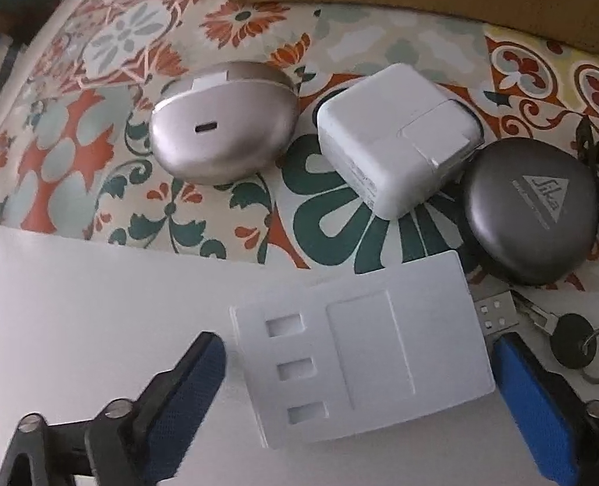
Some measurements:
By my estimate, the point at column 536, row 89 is 5 inches from the camera.
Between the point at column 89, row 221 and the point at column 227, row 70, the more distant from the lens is the point at column 89, row 221.
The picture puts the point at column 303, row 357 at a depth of 4 inches.
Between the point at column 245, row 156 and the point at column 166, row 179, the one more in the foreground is the point at column 245, row 156.
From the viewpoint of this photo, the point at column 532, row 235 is 4 inches away.
